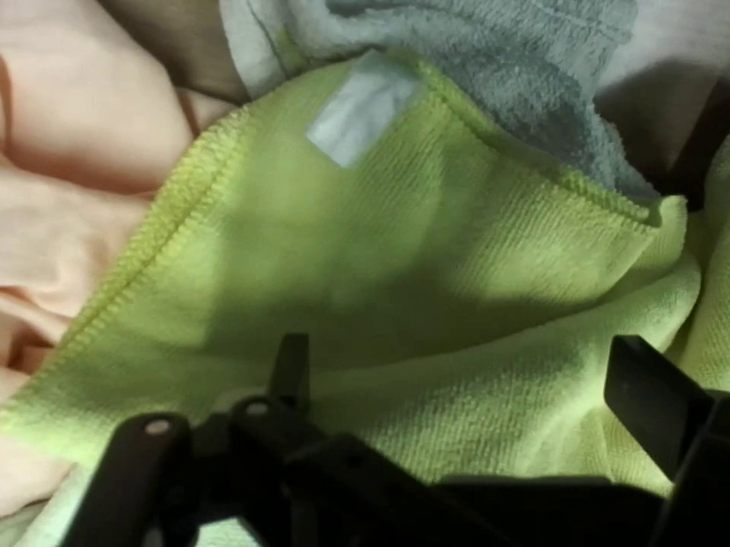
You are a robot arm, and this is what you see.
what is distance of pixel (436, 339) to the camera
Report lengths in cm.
Looks like 17.7 centimeters.
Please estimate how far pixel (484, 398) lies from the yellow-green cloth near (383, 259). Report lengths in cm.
Roughly 5.4 centimeters in a straight line.
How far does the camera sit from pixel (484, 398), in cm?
15.1 centimeters.
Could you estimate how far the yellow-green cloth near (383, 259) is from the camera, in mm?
I'd say 178 millimeters.
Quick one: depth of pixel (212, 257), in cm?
Around 16.6 centimeters.
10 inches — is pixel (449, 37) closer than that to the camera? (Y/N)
Y
